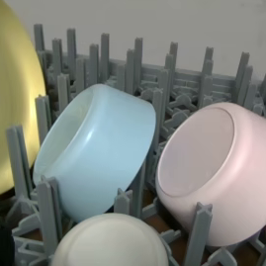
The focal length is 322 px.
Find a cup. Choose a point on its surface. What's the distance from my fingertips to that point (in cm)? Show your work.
Where the fingertips would meet: at (156, 237), depth: about 9.5 cm
Cup: at (110, 260), depth: about 15.3 cm
Ahead = object depth - fingertip depth = 15.3 - 9.5 = 5.8 cm
Right of the fingertips: about -2.3 cm
Down from the fingertips: about 3.2 cm
Distance = sqrt(ahead^2 + right^2 + down^2) = sqrt(5.8^2 + (-2.3)^2 + 3.2^2) = 7.0 cm
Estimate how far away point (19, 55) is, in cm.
33.0
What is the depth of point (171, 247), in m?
0.28
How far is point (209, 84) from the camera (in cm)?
51.5
